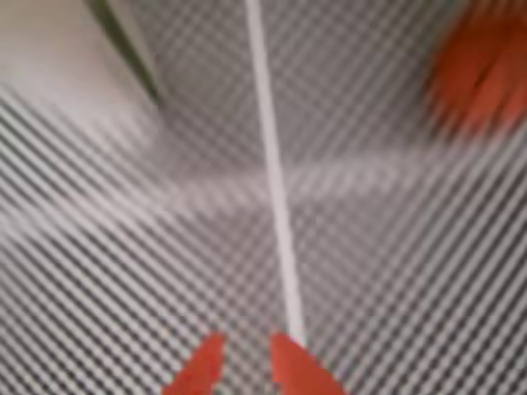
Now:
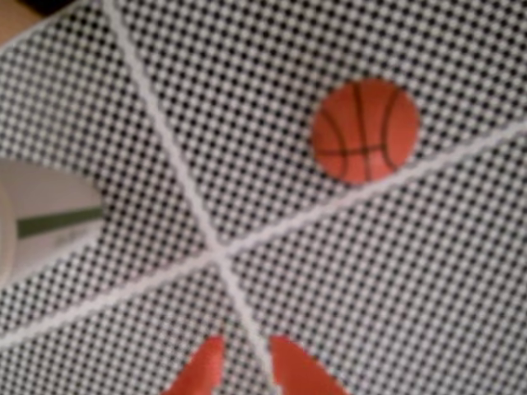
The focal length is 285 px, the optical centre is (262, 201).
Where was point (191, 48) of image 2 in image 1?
out of view
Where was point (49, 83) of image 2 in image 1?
out of view
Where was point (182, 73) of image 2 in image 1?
out of view
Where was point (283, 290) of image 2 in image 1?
[344, 266]
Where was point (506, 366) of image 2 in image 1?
out of view
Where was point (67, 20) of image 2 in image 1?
out of view
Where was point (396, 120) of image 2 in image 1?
out of view
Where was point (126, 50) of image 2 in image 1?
out of view
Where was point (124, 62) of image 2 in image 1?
out of view
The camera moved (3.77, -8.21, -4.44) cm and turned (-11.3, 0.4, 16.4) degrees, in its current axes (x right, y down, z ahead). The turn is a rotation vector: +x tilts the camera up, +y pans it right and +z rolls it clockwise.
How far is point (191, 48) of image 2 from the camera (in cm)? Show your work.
Match in image 1: out of view, so can't triangulate
Estimated depth ≈ 21.1 cm
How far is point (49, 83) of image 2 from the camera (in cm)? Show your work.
Match in image 1: out of view, so can't triangulate
Estimated depth ≈ 21.9 cm
